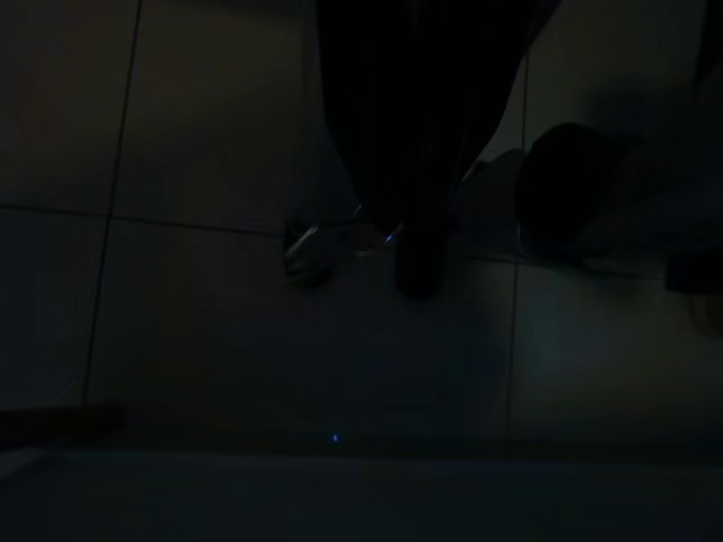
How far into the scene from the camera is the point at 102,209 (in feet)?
1.889

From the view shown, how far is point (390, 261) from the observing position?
0.629m

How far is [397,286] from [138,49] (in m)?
0.467

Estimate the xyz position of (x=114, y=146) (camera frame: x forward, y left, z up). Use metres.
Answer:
(0.580, 0.323, 0.173)

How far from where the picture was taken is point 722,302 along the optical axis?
735 mm

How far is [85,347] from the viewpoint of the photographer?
0.565 metres

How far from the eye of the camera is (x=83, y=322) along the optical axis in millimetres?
566

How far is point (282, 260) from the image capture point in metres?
0.603

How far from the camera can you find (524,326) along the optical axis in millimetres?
665

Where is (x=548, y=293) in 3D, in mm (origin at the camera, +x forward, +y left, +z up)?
(674, -282, -23)

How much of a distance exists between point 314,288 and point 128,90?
358 millimetres

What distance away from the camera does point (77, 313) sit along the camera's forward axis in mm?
565

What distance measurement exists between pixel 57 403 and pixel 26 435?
18.7 centimetres

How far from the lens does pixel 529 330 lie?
0.666 meters

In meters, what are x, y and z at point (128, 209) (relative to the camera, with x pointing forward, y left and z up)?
(0.579, 0.304, 0.089)
